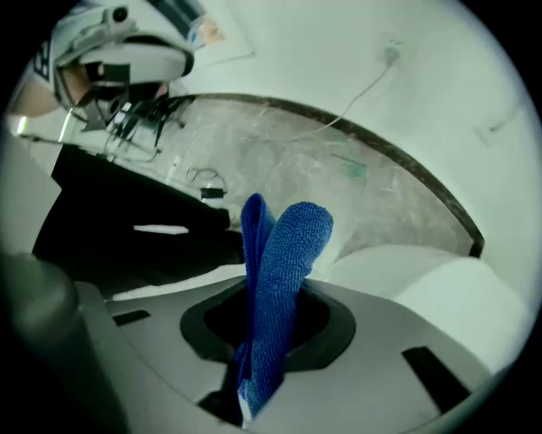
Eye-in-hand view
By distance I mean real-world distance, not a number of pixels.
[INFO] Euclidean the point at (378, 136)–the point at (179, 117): 179.2 cm
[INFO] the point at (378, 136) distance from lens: 37.2 cm
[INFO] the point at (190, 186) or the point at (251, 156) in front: the point at (251, 156)
